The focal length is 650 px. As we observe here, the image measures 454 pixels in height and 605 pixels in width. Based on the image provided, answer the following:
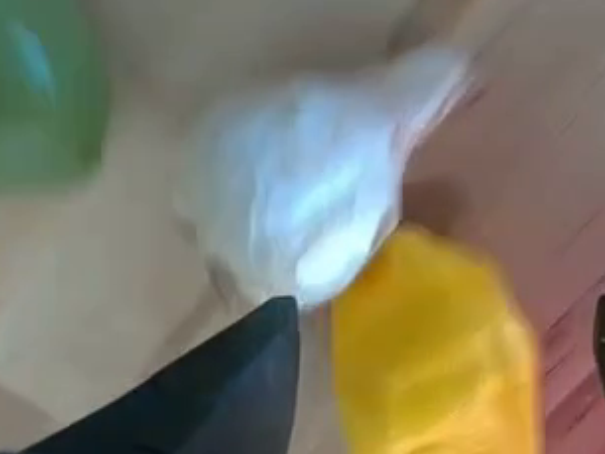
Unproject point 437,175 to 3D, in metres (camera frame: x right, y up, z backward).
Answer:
(0.032, 0.012, -0.149)

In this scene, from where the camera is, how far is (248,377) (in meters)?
0.078

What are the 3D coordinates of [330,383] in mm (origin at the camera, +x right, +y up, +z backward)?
(8, -41, -170)

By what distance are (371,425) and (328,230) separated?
0.129 feet

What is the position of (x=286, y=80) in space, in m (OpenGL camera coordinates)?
(-0.003, 0.033, -0.145)

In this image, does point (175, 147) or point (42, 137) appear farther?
point (175, 147)

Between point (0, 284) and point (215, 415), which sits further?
point (0, 284)

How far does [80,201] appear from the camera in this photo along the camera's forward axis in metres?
0.159

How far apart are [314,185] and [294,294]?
1.9 cm

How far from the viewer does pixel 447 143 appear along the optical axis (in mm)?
146

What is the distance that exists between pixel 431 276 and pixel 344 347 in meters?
0.023

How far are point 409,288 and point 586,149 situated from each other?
0.059 m

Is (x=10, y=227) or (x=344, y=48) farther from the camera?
(x=10, y=227)

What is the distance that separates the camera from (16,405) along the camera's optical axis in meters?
0.179

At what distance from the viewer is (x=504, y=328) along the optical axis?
11.5 cm

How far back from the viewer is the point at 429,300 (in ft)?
0.393

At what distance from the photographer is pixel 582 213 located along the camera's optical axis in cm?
14.8

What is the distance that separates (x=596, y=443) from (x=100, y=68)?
154 millimetres

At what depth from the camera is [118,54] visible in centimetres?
14.7

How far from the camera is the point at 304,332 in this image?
0.166 m

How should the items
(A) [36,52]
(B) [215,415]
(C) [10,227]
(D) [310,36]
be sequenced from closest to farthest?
(B) [215,415] → (A) [36,52] → (D) [310,36] → (C) [10,227]

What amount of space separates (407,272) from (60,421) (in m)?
0.108

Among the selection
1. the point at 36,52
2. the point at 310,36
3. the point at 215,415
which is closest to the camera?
the point at 215,415
